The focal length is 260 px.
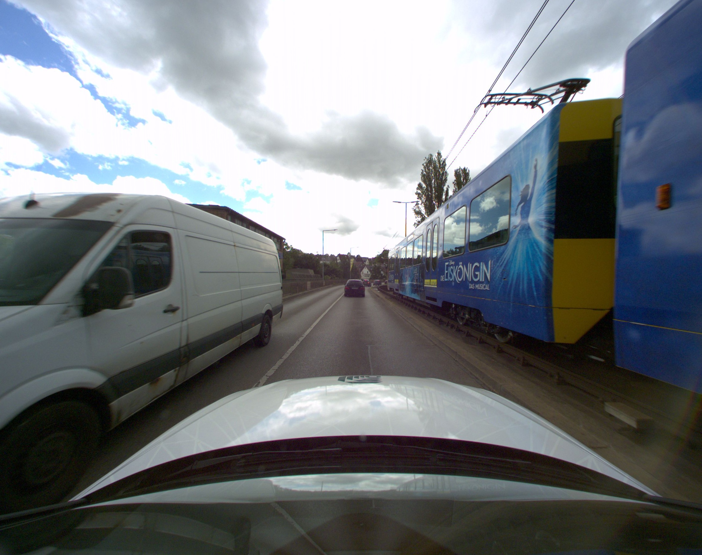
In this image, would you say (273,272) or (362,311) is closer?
(273,272)

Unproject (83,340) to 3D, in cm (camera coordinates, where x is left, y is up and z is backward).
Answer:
(210, -49, -203)

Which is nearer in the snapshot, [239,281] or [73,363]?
[73,363]

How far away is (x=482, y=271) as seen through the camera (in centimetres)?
492

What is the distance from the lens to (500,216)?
172 inches

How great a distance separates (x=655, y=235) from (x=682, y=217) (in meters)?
0.20

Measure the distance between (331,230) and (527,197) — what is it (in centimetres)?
4734

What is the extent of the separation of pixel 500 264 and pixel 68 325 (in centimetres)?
516

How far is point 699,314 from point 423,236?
7875 millimetres

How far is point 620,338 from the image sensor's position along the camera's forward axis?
235 cm

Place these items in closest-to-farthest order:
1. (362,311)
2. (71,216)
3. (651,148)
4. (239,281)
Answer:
(651,148)
(71,216)
(239,281)
(362,311)

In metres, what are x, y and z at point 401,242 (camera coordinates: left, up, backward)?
(-2.52, 1.81, -14.53)

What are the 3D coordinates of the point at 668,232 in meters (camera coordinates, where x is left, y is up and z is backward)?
(-2.37, 0.32, -1.99)

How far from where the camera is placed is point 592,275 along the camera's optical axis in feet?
8.65

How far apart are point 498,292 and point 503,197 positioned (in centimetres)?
153

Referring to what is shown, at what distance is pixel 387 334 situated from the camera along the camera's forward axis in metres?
7.21

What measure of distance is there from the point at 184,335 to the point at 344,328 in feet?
17.7

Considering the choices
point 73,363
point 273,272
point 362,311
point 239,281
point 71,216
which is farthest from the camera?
point 362,311

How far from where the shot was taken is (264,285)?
594cm

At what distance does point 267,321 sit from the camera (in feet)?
19.9

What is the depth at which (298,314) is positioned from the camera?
11.0 metres

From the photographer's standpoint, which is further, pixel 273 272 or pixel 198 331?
pixel 273 272

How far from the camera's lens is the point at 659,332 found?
204 centimetres
